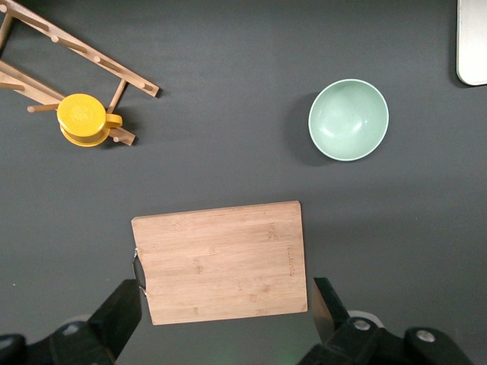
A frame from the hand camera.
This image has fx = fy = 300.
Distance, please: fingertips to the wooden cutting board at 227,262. 43.8 centimeters
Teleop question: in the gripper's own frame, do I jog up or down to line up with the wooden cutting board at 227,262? down
